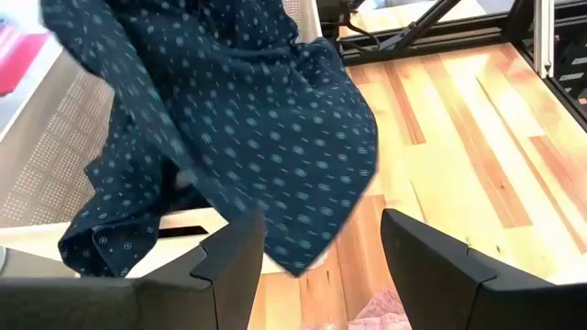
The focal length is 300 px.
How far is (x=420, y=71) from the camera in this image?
568mm

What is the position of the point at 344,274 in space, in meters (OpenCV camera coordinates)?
(0.060, 0.134, 0.373)

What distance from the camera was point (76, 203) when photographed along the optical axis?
310 mm

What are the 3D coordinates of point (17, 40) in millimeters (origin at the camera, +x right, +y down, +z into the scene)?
(-2357, -1081, 2498)

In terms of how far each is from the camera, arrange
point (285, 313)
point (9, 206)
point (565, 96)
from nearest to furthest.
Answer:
point (9, 206) → point (285, 313) → point (565, 96)

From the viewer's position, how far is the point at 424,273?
76 millimetres

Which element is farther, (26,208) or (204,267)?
(26,208)

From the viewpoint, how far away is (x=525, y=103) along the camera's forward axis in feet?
1.61

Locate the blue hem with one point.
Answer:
(303, 220)

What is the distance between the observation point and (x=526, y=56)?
548mm

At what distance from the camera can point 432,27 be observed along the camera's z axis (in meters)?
0.58

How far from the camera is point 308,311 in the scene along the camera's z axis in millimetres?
354

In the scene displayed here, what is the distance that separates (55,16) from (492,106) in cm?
58.2

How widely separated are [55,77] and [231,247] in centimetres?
37.2

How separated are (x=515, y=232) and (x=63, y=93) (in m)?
0.56

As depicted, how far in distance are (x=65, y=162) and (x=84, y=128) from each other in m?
0.05

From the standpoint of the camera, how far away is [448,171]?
17.27 inches

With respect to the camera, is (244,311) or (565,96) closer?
(244,311)
